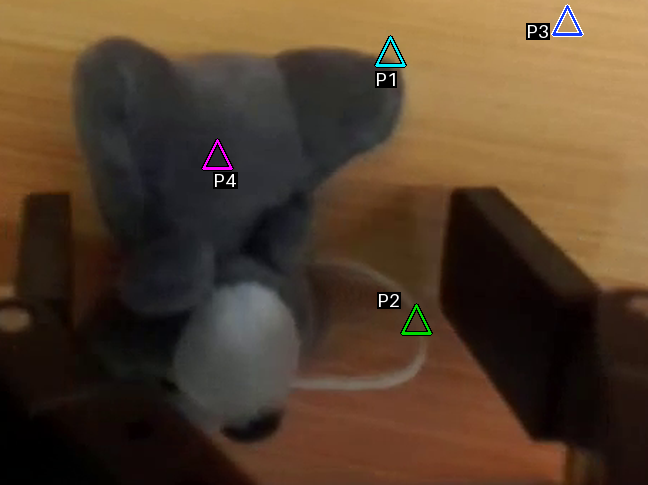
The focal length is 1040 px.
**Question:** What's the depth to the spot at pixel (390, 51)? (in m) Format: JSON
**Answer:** {"value_m": 0.176}

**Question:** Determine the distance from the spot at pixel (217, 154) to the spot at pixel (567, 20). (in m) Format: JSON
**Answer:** {"value_m": 0.063}

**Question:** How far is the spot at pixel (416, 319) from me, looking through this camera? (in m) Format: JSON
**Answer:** {"value_m": 0.191}

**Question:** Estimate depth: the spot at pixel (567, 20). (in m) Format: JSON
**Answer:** {"value_m": 0.178}

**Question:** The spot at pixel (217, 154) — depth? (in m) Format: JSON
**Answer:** {"value_m": 0.155}

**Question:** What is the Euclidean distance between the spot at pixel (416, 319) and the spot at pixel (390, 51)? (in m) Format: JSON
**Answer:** {"value_m": 0.047}

